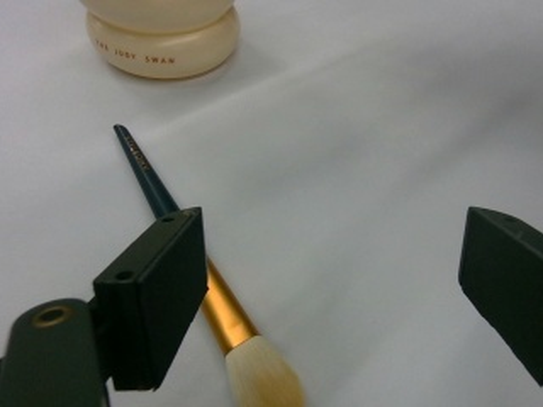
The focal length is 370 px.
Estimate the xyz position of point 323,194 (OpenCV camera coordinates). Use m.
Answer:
(0.029, -0.005, 0.204)

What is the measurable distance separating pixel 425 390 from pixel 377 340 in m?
0.026

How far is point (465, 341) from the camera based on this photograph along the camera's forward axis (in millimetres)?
155

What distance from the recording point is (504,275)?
0.256 feet

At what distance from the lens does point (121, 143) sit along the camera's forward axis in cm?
21.6

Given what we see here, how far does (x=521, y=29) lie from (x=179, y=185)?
0.376 m

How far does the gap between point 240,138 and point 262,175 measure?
3.3 cm

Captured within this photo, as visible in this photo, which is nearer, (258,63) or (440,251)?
(440,251)

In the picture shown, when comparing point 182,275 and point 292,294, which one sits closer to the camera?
point 182,275

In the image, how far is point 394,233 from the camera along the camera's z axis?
190 mm

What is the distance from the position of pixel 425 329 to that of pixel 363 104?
0.530 ft

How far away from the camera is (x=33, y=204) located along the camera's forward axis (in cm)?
18.9

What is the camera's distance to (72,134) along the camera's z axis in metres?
0.221

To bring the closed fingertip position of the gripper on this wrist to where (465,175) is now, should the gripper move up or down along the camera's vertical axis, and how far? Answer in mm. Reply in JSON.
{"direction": "up", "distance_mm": 25}

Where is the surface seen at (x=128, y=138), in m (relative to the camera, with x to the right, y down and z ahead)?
(-0.080, -0.037, 0.216)

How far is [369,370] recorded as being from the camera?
0.146 m

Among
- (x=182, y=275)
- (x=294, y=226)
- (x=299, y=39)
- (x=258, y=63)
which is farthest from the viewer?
(x=299, y=39)

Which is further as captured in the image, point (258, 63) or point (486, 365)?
point (258, 63)

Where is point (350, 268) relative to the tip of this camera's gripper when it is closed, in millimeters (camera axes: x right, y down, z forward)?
(18, 24, 63)

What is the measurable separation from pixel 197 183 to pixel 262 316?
82 mm

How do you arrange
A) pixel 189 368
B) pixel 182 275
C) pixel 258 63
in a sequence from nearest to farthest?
1. pixel 182 275
2. pixel 189 368
3. pixel 258 63

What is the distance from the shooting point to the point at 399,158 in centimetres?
22.5

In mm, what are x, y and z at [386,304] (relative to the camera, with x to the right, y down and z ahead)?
(53, 46, 164)

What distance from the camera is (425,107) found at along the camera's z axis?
0.852 feet

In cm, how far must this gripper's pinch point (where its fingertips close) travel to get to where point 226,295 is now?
6.7

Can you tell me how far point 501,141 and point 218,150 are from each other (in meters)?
0.193

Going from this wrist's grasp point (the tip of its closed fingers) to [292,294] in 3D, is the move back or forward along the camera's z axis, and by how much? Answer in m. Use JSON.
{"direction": "forward", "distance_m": 0.054}
